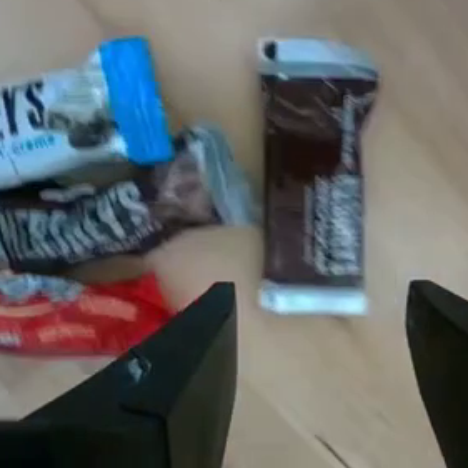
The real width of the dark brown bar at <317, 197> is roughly 3 centimeters.
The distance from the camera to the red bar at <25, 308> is 15 centimeters.
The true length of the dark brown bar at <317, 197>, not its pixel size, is 8 centimeters.
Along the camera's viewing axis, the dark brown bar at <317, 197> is 15 centimeters out.
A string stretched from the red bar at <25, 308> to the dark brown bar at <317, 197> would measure 9 centimeters.
